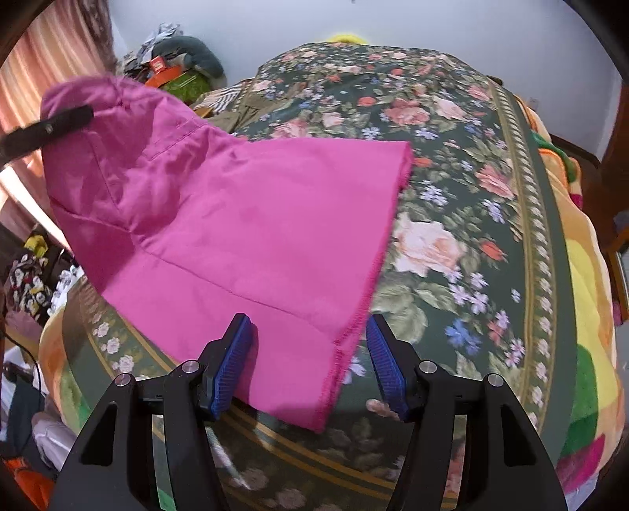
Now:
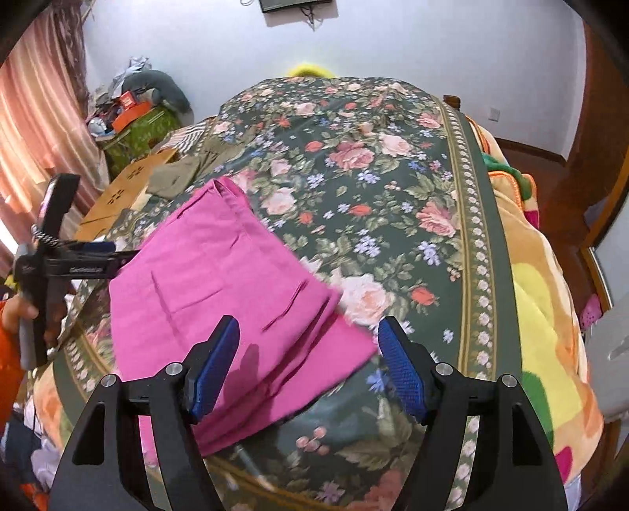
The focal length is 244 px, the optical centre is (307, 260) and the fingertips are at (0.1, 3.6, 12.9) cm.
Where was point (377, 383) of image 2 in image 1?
[455, 336]
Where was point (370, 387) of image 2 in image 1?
[448, 340]
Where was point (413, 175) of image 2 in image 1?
[470, 138]
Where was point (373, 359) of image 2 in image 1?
[451, 309]
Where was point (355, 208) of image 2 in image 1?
[416, 160]
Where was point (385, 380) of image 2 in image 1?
[463, 333]
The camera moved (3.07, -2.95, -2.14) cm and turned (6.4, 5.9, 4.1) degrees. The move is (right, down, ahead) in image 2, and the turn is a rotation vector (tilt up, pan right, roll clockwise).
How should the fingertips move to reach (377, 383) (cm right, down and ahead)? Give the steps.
Match in image 1: (455, 336)
Lens distortion: too large to triangulate
Depth by eye ≈ 13.9 cm
Right of the camera ≈ 4.6 cm
Down from the camera ≈ 8.0 cm
Offset = (right, down, depth) − fingertips = (4.6, 8.0, 13.9) − (0.1, 3.6, 12.9) = (4.5, 4.4, 1.0) cm
Between the fingers? no
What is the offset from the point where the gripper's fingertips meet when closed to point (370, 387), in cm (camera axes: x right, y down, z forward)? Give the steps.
Match in image 1: (448, 340)
Lens distortion: too large to triangulate
Depth by eye ≈ 13.8 cm
Right of the camera ≈ 4.1 cm
Down from the camera ≈ 8.2 cm
Offset = (right, down, depth) − fingertips = (4.1, 8.2, 13.8) − (0.1, 3.6, 12.9) = (4.0, 4.6, 0.9) cm
Between the fingers? no
